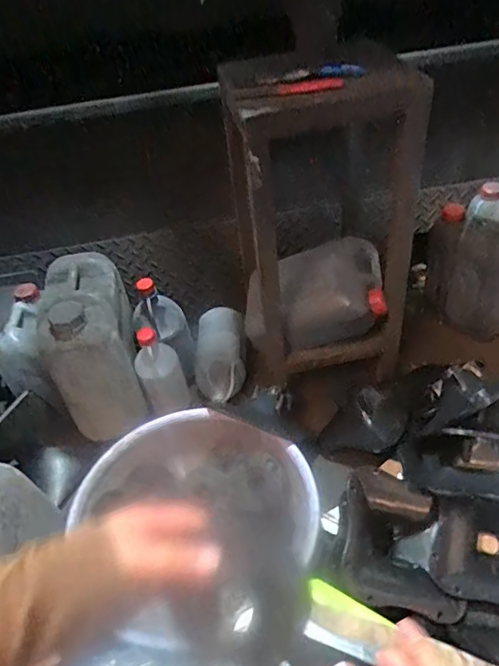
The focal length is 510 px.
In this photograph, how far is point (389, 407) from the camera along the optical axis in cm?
89.5

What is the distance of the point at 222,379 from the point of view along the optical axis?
41.68 inches

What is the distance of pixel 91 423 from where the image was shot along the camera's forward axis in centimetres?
98.4

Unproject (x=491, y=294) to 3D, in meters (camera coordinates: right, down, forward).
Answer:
(0.505, -0.081, 1.063)

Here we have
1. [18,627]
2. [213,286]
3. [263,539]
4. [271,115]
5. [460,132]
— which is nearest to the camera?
[18,627]

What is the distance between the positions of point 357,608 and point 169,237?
2.608 feet

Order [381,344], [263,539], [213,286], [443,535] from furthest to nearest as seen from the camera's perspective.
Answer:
[213,286]
[381,344]
[263,539]
[443,535]

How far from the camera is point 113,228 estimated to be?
1.043 meters

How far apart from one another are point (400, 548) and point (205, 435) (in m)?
0.377

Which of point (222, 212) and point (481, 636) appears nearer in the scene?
point (481, 636)

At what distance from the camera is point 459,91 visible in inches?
40.07

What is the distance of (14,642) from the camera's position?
302 mm

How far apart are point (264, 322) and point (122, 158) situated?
0.368 metres

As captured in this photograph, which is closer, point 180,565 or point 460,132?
point 180,565

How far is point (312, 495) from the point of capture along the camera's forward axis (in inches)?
30.67

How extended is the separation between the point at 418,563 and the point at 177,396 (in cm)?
54.0

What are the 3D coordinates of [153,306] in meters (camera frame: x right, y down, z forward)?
(-0.190, -0.052, 1.005)

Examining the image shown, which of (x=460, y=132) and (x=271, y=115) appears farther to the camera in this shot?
(x=460, y=132)

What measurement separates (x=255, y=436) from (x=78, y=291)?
40.1 cm

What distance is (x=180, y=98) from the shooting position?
3.045ft

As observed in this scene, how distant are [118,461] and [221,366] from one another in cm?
28.0

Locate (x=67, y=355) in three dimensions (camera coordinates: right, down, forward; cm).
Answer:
(-29.5, 3.6, 82.4)

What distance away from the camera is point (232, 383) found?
103.9cm
